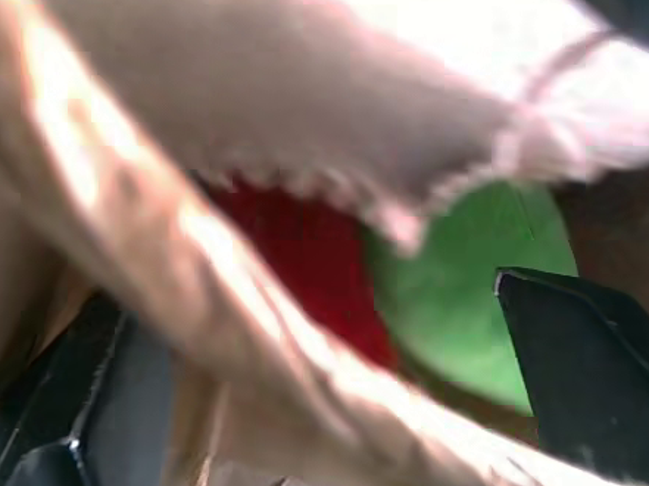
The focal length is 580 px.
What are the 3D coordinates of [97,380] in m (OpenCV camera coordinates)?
(-0.026, 0.016, 0.066)

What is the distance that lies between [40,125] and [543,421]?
3.24 inches

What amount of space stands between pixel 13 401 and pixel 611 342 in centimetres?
7.3

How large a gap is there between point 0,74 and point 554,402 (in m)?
0.085

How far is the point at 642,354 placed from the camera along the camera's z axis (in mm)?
72

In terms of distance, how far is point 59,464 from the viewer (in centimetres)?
6.0

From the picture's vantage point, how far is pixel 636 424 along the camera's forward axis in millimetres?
72

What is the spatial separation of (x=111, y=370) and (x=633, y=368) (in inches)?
2.48

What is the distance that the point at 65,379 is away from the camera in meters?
0.066

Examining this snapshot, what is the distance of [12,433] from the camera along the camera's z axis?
60 millimetres

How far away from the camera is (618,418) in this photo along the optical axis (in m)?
0.074

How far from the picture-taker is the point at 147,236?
0.063m

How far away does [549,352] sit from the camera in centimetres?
9.0

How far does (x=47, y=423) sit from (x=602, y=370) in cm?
6.8

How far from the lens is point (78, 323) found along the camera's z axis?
0.242 feet

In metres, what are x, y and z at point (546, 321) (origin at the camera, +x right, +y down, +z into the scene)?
(0.034, 0.012, 0.091)

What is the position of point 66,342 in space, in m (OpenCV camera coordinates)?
(-0.032, 0.012, 0.071)
